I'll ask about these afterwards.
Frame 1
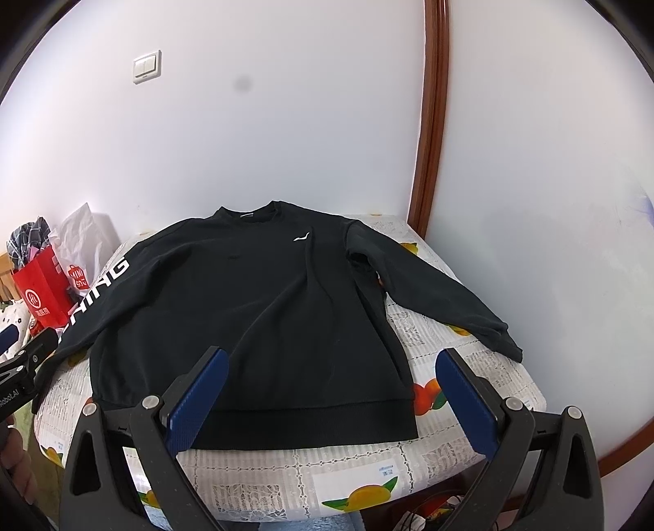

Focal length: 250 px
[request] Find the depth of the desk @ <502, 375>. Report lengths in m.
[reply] ~0.337 m
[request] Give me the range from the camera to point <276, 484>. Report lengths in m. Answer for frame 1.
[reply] ~0.209 m
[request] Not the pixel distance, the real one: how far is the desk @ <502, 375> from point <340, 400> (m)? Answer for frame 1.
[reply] ~0.288 m
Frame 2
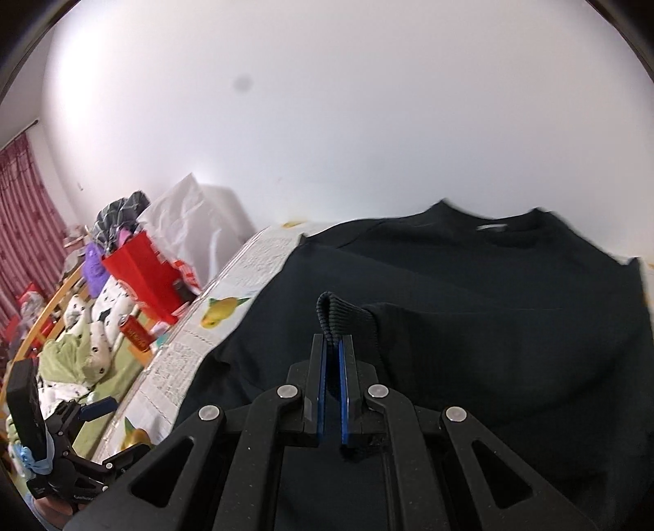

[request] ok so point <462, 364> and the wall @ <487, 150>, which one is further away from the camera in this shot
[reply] the wall @ <487, 150>
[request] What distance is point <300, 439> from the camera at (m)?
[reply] ~0.062 m
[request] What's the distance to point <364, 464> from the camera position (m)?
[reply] ~0.157 m
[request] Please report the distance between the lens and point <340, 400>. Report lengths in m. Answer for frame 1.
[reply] ~0.297 m
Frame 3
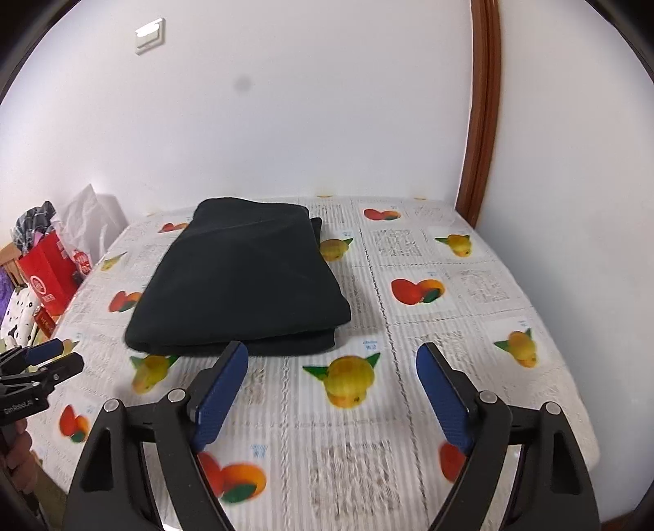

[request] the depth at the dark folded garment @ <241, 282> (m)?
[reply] ~0.292 m
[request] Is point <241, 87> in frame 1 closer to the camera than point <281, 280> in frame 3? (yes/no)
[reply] no
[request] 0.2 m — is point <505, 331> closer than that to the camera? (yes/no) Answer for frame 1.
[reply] no
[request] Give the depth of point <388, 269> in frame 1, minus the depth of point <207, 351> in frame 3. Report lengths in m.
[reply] 0.230 m
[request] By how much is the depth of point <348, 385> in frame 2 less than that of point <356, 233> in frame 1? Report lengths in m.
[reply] 0.522 m
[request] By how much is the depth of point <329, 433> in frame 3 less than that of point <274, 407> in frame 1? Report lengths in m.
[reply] 0.069 m
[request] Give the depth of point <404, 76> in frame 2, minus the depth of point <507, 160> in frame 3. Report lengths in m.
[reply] -0.206 m
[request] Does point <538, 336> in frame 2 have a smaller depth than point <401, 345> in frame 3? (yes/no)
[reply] yes
